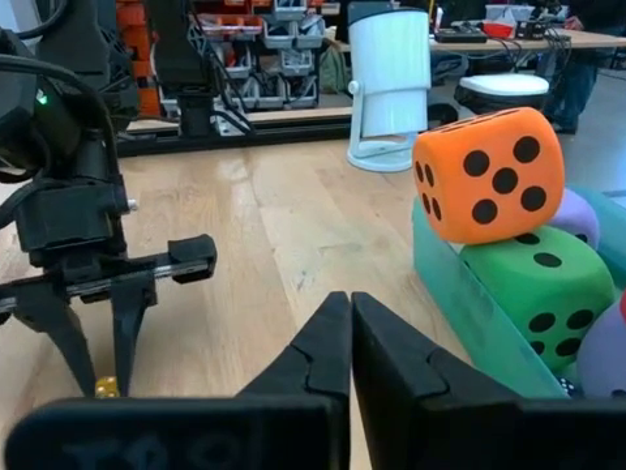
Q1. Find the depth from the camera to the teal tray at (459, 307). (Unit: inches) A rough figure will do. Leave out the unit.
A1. 13

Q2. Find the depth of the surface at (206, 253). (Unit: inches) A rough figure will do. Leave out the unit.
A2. 12

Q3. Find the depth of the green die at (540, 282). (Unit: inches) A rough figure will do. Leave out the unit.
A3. 10

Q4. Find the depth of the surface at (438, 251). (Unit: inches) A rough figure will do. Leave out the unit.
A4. 14

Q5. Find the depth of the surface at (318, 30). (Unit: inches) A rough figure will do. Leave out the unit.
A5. 76

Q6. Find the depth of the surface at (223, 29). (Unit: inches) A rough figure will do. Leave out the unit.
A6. 74

